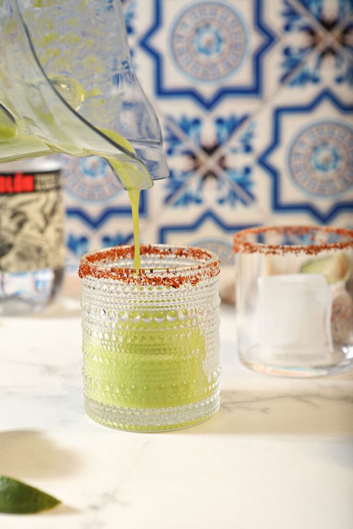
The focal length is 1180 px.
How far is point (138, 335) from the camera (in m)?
0.699
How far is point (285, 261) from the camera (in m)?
0.779
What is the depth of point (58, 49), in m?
0.690
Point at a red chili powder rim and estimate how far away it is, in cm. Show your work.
Pixel: (154, 274)
Opposite edges: (80, 265), (218, 265)
Size in the image = 218 - 80 = 138 px
Physical size: about 8.3 cm
Depth = focal length * physical size / size in the image = 1180 * 8.3 / 138 = 71.0 cm
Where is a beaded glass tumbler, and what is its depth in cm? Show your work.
Pixel: (150, 337)
Opposite edges: (150, 246), (152, 431)
Size in the image = sqrt((152 - 150)^2 + (431 - 246)^2) = 185 px
Physical size: about 11.0 cm
Depth = focal length * physical size / size in the image = 1180 * 11.0 / 185 = 70.2 cm
